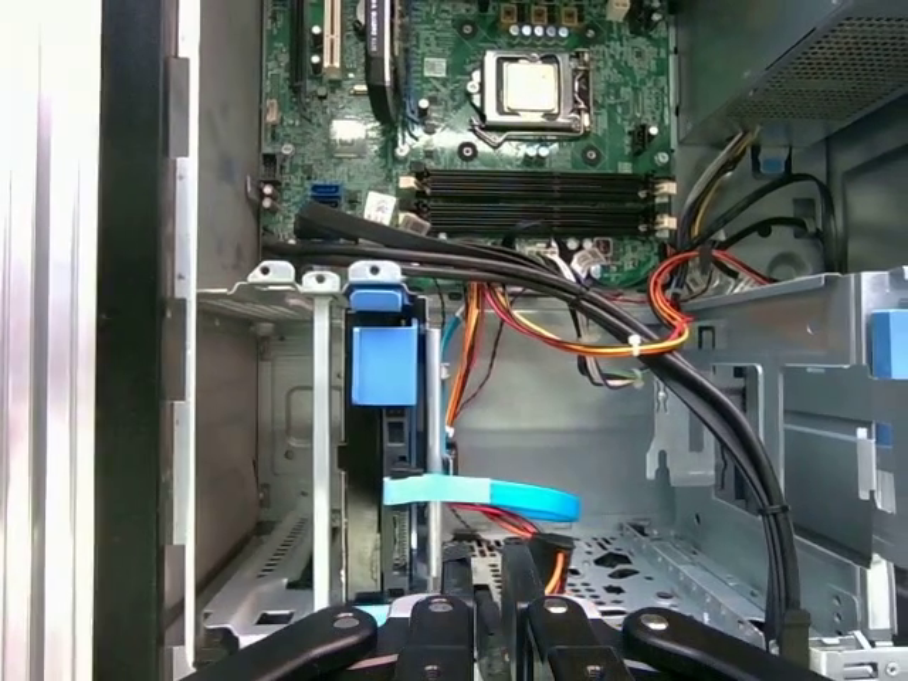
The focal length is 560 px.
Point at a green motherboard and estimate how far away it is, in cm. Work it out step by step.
Pixel: (322, 135)
Edge pixels: (263, 119), (668, 119)
Size in the image = 668 - 263 = 405 px
Real size ≈ 24.3 cm
Distance from the camera = focal length · real size / size in the image = 560 · 24.3 / 405 = 33.6 cm
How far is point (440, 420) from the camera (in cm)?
19.9
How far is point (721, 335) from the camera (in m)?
0.288
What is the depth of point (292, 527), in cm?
29.8
